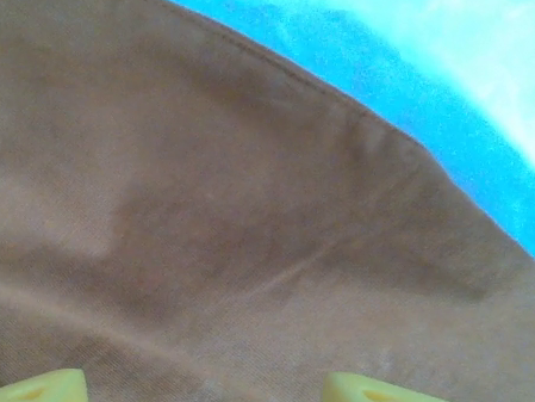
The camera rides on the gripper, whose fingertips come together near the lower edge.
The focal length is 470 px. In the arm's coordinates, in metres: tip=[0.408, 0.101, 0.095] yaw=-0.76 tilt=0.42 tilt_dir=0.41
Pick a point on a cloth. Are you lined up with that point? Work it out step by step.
Cloth: at (80, 177)
Spot straight below the gripper: (166, 298)
Gap right in the picture ≈ -0.031 m
Gap up in the picture ≈ 0.044 m
Picture right, in the arm's axes = (cos(yaw), sin(yaw)) = (cos(-0.76), sin(-0.76)) = (0.725, -0.689)
Picture up, in the arm's axes = (-sin(yaw), cos(yaw)) = (0.689, 0.725)
Move = gap right × picture right + gap up × picture up = -0.031 × (0.725, -0.689) + 0.044 × (0.689, 0.725) = (0.008, 0.053) m
New position = tip + move = (0.408, 0.101) + (0.008, 0.053) = (0.416, 0.154) m
Distance to move = √(0.008² + 0.053²) = 0.054 m
Lined up (within 0.02 m)? 0.054 ≥ 0.02, so no
